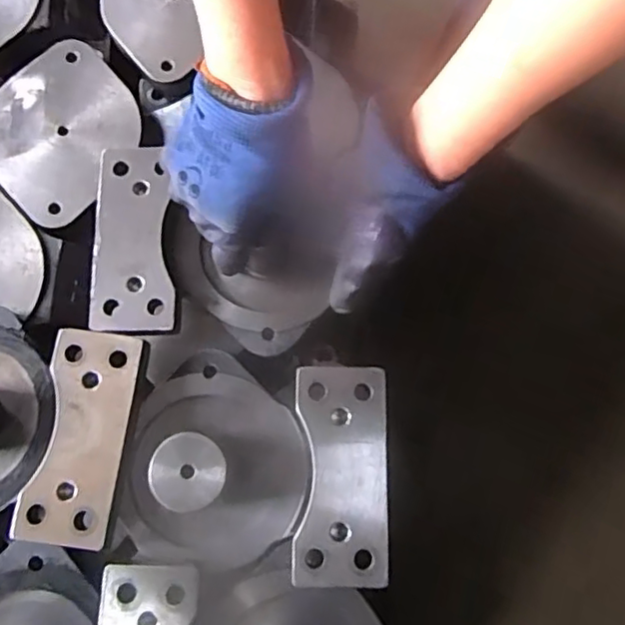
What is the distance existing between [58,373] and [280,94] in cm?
24.5

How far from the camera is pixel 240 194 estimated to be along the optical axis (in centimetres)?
37.4

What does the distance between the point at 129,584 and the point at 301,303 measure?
0.23m

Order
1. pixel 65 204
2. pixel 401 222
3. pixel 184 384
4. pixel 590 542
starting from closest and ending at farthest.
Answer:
pixel 401 222, pixel 184 384, pixel 65 204, pixel 590 542

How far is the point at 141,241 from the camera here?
0.46 metres

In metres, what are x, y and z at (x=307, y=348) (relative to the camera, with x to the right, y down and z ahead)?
(-0.005, 0.030, 0.512)

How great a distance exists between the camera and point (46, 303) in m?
0.50

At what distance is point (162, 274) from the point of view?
44.9 centimetres

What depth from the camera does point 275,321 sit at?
0.47m

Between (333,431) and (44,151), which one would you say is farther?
(44,151)

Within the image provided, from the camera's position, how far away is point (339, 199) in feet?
1.51

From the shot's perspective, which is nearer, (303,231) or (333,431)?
(333,431)

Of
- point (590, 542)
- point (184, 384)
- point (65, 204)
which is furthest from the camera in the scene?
point (590, 542)

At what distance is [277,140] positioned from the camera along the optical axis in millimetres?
362

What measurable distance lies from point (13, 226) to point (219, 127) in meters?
0.24

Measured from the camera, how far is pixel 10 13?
55.2 centimetres

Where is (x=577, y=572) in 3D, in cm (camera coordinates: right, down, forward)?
(45.8, 44.9, 105.9)

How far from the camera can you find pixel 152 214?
0.46m

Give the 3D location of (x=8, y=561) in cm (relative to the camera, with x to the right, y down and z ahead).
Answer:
(-22.3, 18.3, 45.0)

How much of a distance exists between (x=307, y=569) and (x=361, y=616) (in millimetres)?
54

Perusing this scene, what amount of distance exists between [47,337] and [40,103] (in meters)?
0.20

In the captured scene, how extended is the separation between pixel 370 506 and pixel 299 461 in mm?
70

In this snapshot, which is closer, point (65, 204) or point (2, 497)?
point (2, 497)
